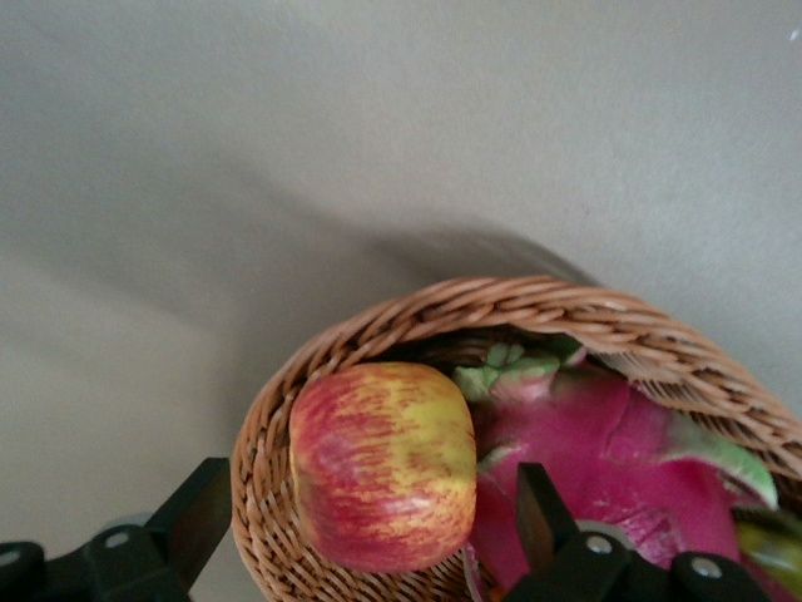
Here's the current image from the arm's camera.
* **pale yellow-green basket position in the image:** not found
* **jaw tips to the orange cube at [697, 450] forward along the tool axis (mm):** not found
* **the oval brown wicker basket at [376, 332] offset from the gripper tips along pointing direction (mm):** 23
